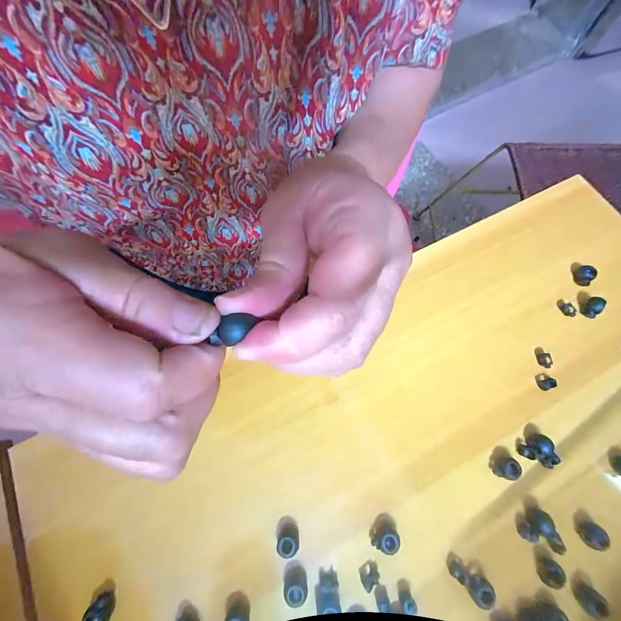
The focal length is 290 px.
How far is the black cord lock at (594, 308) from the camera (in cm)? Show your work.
Edges: (579, 307), (605, 307)
True size ≈ 2.4 cm
Size in the image = 605 - 579 = 26 px
Depth = focal length · true size / size in the image = 290 · 2.4 / 26 = 26.8 cm
